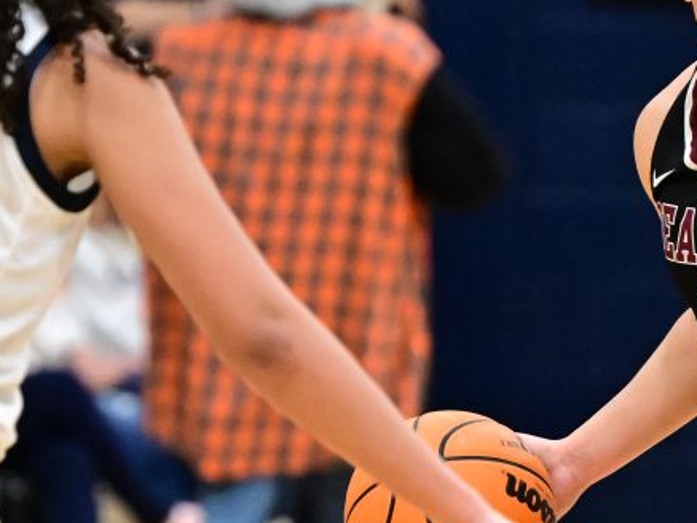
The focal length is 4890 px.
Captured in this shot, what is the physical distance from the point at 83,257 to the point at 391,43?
3167mm

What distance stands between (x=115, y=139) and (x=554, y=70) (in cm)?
1198

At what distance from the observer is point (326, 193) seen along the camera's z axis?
1331 cm

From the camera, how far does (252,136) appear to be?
13329 millimetres

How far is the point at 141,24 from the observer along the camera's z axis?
48.3ft

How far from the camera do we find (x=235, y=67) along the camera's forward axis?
44.0 feet

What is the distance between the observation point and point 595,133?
17.5 m

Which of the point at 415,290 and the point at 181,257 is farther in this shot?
the point at 415,290

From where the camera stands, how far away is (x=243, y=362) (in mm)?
5576

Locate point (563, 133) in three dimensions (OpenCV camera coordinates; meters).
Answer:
(0.77, -0.46, 17.50)

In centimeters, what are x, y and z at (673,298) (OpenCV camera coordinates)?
(115, 13, 1730)

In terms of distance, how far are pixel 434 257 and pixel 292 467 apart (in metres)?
4.55

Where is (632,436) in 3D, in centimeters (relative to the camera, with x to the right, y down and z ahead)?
(42, 26, 715)

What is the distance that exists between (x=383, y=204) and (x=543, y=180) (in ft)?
13.8

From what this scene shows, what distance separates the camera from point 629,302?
17.5 m

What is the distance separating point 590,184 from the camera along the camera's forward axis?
17.5 metres

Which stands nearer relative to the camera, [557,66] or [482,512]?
[482,512]

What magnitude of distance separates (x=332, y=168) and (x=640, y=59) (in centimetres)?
431

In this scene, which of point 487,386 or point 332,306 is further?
point 487,386

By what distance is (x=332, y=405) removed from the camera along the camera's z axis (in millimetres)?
5542

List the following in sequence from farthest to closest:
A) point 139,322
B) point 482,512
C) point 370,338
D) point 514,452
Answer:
point 139,322
point 370,338
point 514,452
point 482,512

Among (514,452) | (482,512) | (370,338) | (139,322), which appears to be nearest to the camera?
(482,512)

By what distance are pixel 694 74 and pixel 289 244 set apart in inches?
250
